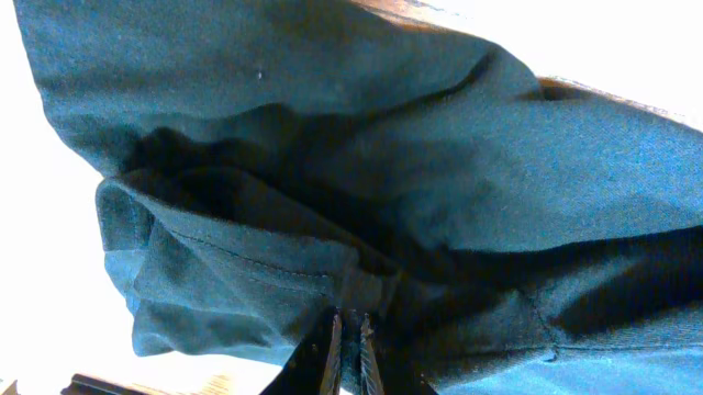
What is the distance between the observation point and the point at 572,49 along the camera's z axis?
117mm

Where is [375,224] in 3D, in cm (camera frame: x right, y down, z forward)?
(0.9, 1.1, 14.9)

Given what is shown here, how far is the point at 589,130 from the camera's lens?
121 mm

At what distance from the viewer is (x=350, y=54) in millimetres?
121

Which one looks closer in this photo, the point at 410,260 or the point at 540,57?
the point at 540,57

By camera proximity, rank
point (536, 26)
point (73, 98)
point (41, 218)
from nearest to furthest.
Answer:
point (536, 26) → point (73, 98) → point (41, 218)

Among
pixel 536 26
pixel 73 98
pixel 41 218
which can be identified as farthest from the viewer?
pixel 41 218

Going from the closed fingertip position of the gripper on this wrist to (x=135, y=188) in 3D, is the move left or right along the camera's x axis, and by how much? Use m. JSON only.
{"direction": "left", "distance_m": 0.086}

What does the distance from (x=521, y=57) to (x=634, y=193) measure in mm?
66

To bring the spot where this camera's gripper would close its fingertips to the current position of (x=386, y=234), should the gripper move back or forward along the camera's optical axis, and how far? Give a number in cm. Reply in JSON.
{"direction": "forward", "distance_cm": 5.4}

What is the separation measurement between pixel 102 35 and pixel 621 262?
0.216 metres

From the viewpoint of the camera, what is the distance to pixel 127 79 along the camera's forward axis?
133 mm

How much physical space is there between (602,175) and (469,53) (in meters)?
0.065

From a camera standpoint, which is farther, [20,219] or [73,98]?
[20,219]

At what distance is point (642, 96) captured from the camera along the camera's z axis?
12.2 cm

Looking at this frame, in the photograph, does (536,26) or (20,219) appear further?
(20,219)

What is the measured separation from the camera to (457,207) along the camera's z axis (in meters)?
0.143

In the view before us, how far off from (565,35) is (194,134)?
0.139 meters

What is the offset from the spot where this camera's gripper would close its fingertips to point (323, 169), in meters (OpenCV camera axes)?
(-0.011, -0.045, 0.048)

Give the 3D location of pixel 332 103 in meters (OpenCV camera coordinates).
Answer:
(-0.008, -0.035, 0.131)

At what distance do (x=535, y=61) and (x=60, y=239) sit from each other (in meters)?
0.271

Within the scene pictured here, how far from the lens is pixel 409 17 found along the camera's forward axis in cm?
12.1

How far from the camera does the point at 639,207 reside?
0.434 ft

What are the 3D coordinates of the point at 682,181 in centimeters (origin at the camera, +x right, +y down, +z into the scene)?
(11.6, -0.6, 12.4)

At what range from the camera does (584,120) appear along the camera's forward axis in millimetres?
120

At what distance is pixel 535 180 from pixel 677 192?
1.93 inches

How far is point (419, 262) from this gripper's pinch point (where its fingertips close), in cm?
6.2
